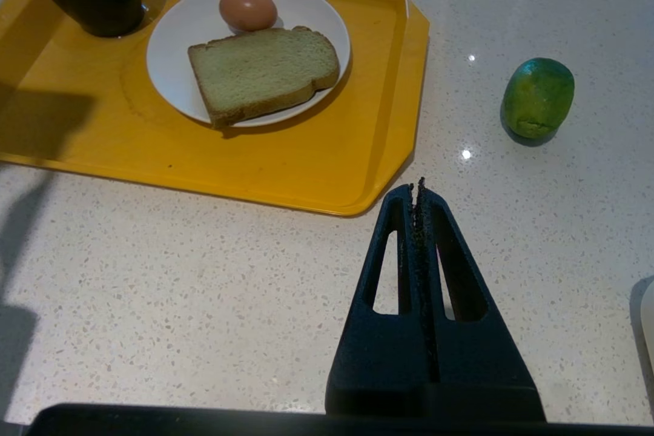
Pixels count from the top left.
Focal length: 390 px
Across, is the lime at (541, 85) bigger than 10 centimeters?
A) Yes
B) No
B)
